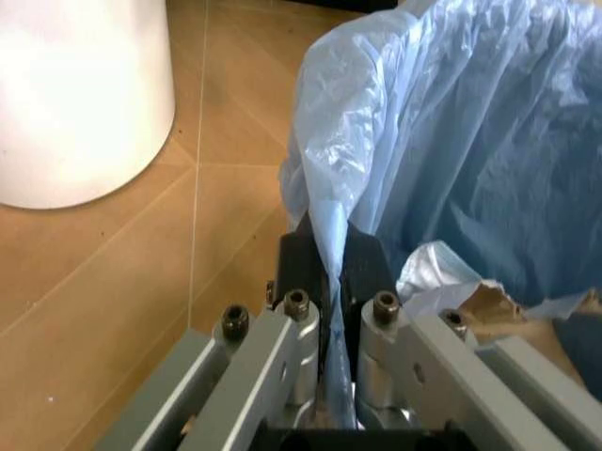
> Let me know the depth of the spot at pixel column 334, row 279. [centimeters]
Estimated at 10.1 centimeters.
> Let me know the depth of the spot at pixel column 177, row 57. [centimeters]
Estimated at 62.8 centimeters.
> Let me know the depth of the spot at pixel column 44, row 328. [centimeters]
Estimated at 37.9 centimeters.
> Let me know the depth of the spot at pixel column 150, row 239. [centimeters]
Estimated at 45.4 centimeters.
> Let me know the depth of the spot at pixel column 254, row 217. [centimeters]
Estimated at 50.3 centimeters.
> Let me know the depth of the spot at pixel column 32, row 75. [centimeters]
Estimated at 30.9 centimeters.
